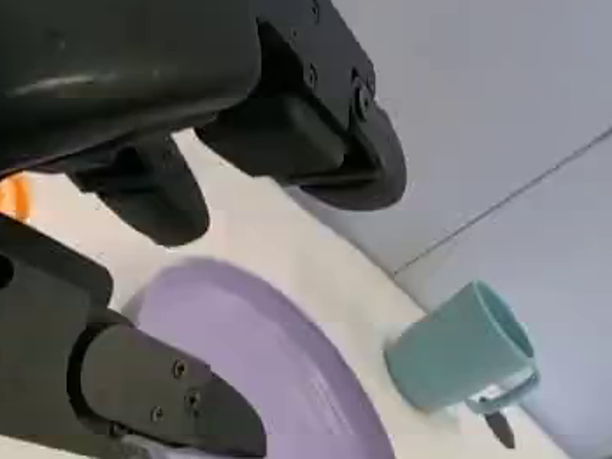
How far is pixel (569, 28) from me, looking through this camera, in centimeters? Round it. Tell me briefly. From the lens, pixel (569, 28) is about 55 cm away.
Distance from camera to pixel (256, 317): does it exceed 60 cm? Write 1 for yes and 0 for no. 0
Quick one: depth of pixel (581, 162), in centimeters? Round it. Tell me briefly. The distance from the camera to pixel (581, 162) is 62 cm.
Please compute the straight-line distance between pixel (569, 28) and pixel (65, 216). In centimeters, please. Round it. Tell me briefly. Between pixel (569, 28) and pixel (65, 216), the distance is 41 cm.
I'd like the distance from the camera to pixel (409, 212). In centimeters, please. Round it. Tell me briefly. Measured from the camera, pixel (409, 212) is 67 cm away.
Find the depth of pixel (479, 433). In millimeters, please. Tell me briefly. The estimated depth of pixel (479, 433) from the camera is 643 mm.
